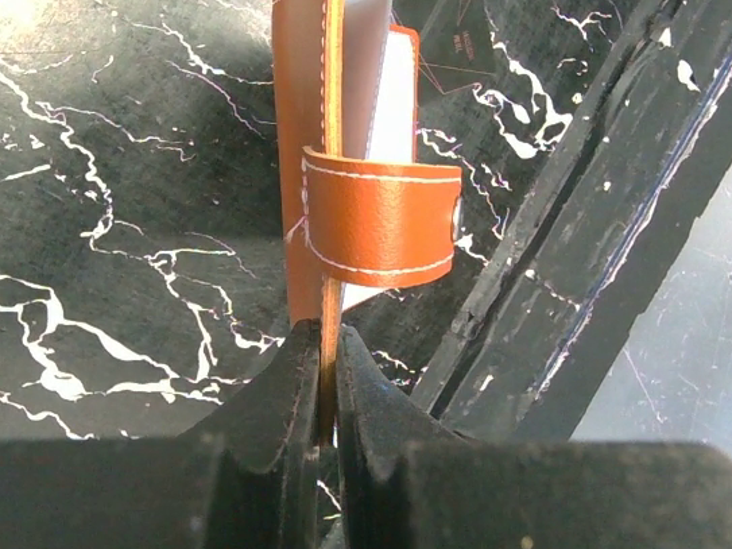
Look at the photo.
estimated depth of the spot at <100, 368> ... 26.6 cm
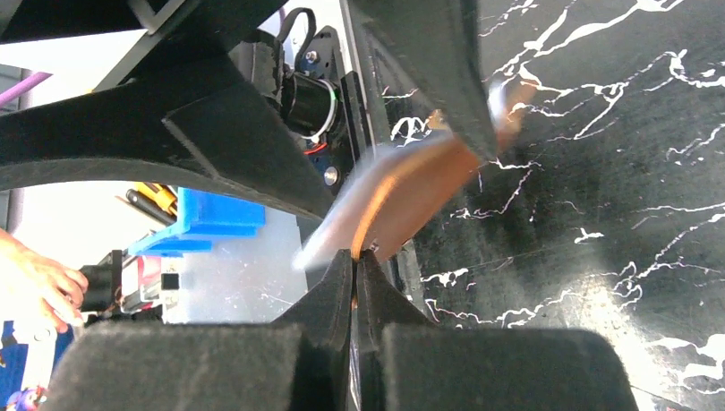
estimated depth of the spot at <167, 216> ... 51.8 cm
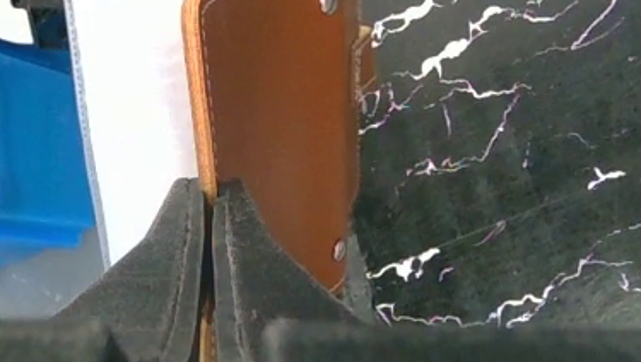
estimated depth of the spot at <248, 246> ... 10.5 cm
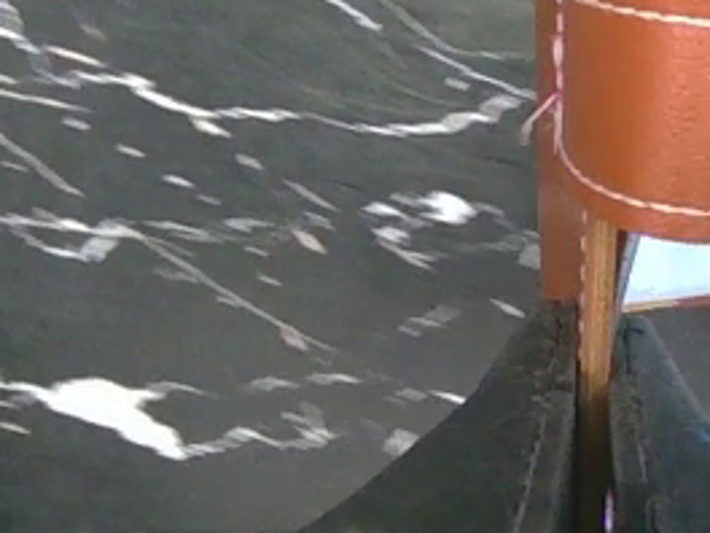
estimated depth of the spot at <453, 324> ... 23.7 cm
